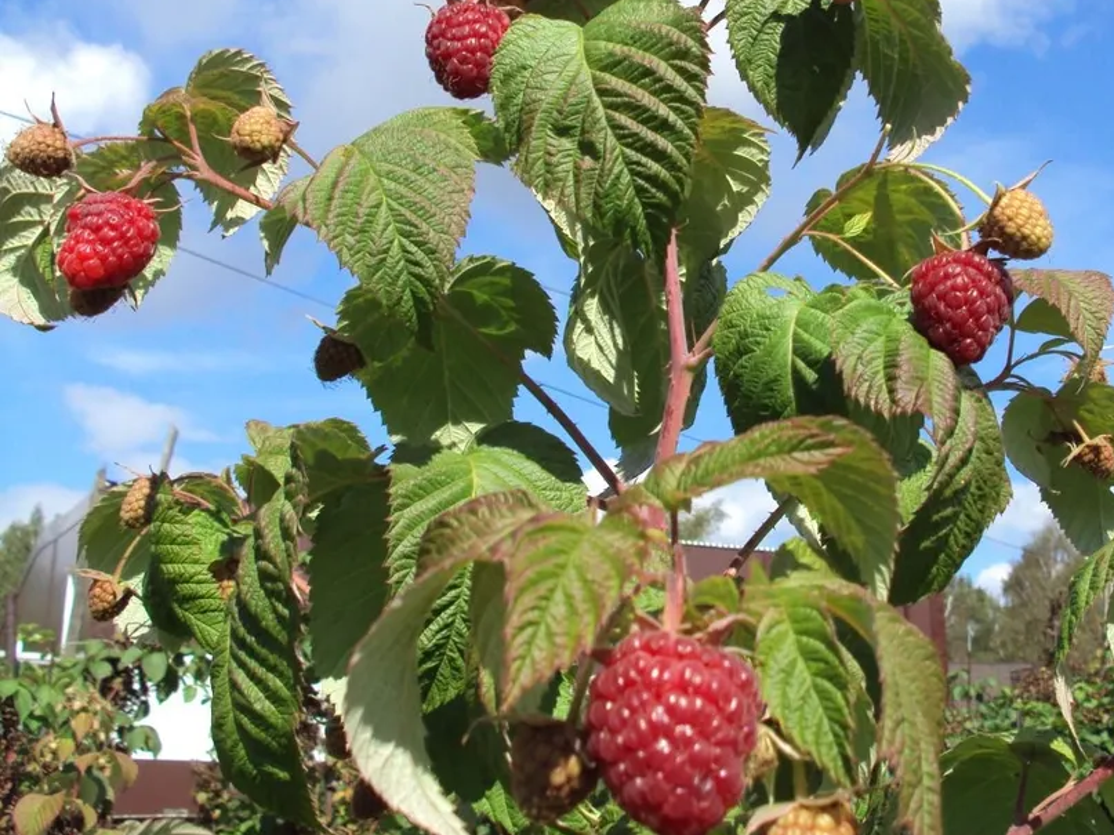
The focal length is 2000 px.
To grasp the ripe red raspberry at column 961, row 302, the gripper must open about 0.020m.
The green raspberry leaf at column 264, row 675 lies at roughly 0.391m from the camera.
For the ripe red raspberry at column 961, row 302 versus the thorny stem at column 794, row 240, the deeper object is the thorny stem.
